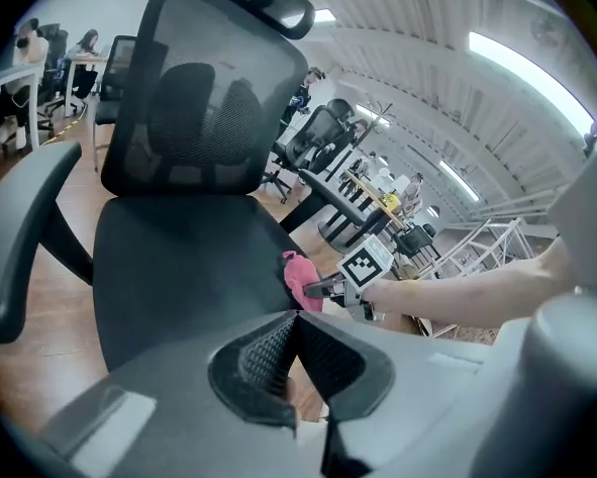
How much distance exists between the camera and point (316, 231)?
5.687 feet

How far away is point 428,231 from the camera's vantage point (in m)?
2.521

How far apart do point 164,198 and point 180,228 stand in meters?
0.115

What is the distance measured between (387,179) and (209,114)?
1.754 meters

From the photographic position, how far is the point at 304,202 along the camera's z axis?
17.39 inches

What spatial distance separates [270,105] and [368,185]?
4.843ft

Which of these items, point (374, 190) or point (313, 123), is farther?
point (374, 190)

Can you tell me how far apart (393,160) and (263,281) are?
17.505 ft

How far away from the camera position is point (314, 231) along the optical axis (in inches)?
67.24

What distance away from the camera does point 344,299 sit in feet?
0.900

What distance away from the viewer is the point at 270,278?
13.44 inches

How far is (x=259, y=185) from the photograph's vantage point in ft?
1.708

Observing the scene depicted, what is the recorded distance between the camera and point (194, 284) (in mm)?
235

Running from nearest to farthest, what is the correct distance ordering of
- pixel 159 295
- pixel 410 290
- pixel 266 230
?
pixel 159 295, pixel 410 290, pixel 266 230

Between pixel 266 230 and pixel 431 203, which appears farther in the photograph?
pixel 431 203

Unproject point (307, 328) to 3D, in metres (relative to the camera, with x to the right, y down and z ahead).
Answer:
(0.006, 0.058, 0.090)

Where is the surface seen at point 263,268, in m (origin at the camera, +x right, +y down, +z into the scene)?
(-0.083, 0.069, 0.350)
